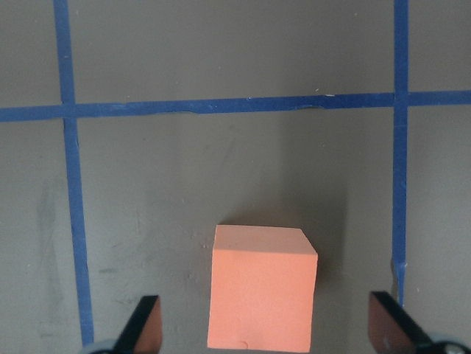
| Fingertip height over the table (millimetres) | 92 |
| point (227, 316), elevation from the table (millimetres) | 61 |
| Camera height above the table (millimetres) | 245 |
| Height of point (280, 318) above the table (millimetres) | 61 |
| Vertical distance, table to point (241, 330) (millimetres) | 61 |
